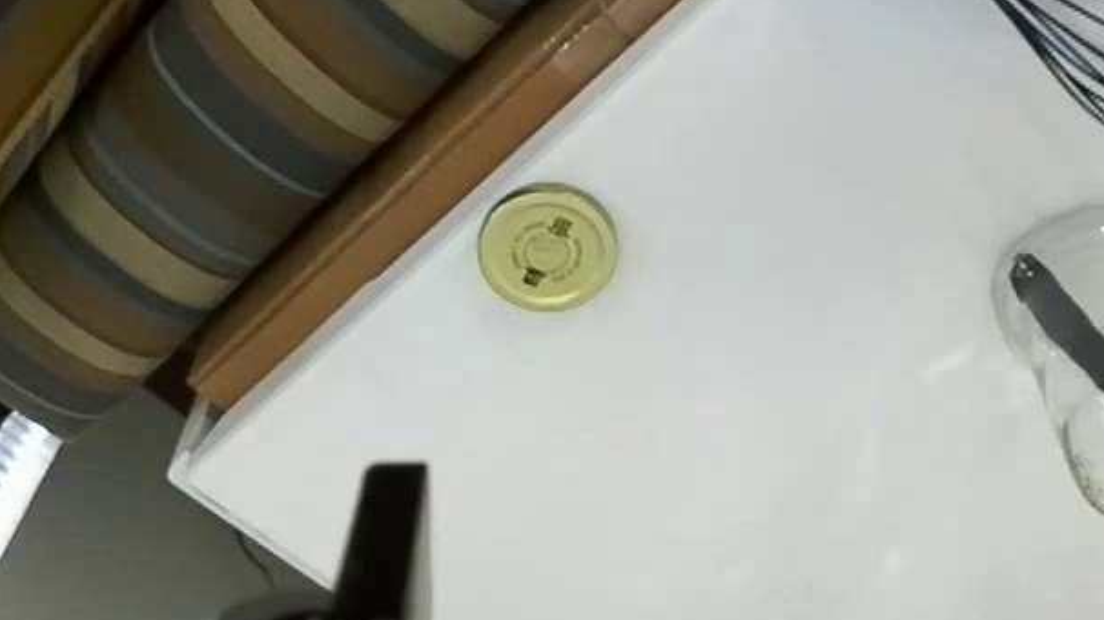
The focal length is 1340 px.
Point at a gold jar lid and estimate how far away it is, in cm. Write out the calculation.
Pixel: (545, 243)
Edges: (480, 248), (616, 248)
Apparent size = 616 - 480 = 136 px
Actual size ~ 6.6 cm
Distance = focal length * actual size / apparent size = 1340 * 6.6 / 136 = 65.0 cm
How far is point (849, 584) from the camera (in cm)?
77.1
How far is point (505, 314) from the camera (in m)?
0.673
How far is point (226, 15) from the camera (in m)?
0.656
